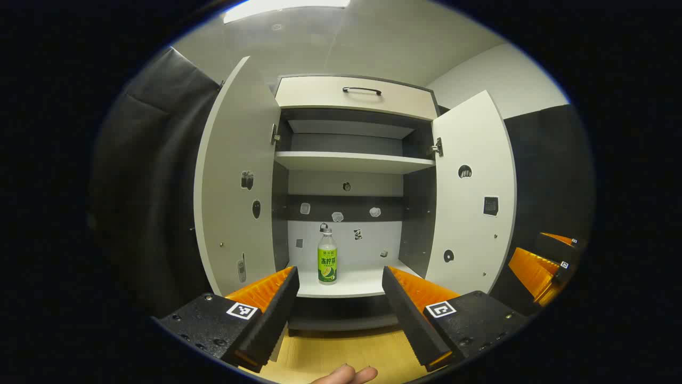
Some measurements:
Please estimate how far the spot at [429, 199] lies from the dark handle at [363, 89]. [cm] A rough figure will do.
43
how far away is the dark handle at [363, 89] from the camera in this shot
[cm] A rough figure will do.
41
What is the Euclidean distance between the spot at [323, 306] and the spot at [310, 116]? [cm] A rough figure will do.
80
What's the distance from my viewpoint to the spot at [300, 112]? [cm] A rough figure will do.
44
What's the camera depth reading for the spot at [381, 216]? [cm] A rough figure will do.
68
